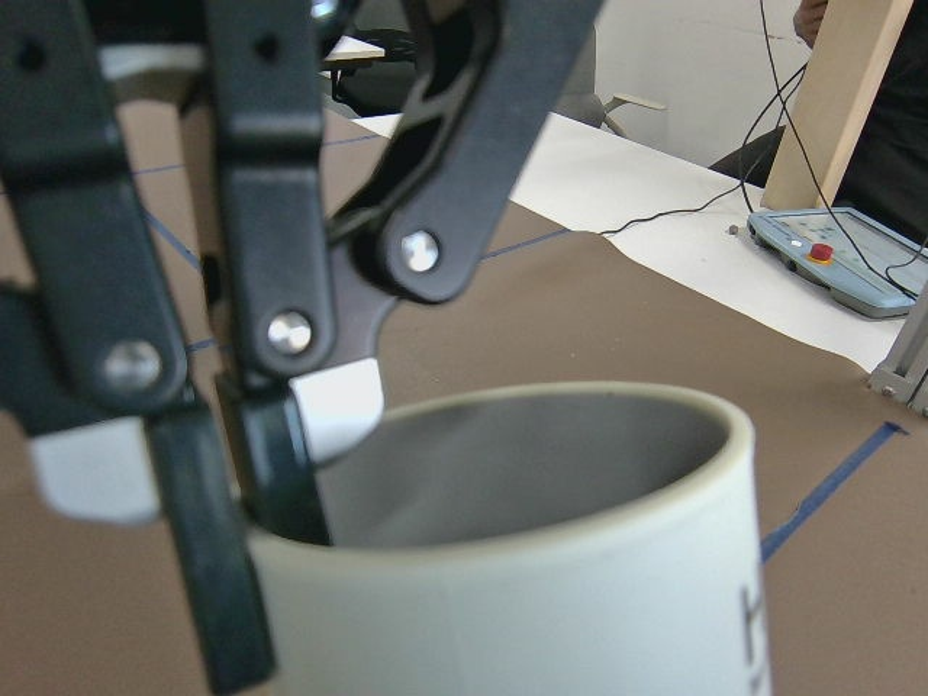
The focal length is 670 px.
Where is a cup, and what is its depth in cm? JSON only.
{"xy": [545, 540], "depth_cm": 7.7}
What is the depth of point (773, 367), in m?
0.595
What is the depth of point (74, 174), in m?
0.070
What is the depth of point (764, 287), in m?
0.952
